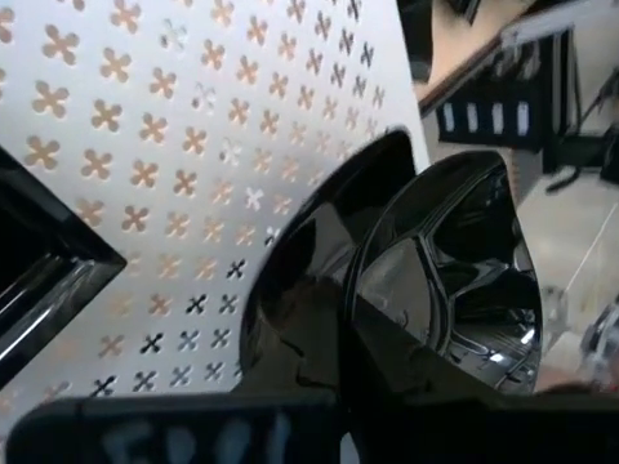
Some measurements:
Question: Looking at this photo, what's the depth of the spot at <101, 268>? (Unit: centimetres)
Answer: ~9.3cm

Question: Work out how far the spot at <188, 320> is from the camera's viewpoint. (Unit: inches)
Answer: ~4.8in

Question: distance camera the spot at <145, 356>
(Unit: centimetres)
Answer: ~11.4cm

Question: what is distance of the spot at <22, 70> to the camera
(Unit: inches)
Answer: ~3.2in

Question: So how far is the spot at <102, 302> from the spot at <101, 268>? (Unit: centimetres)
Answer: ~1.4cm

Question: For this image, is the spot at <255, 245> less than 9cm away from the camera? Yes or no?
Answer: no

